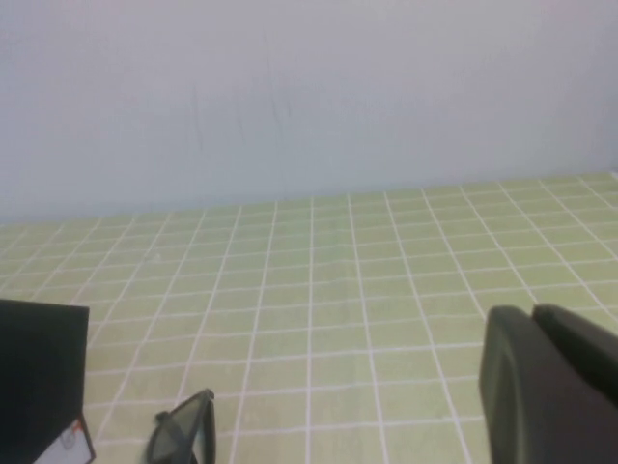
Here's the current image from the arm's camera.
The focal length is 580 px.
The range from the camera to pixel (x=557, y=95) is seventy-five centimetres.
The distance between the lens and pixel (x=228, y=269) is sixty-six centimetres.
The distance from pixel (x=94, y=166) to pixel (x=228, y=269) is twenty-seven centimetres.
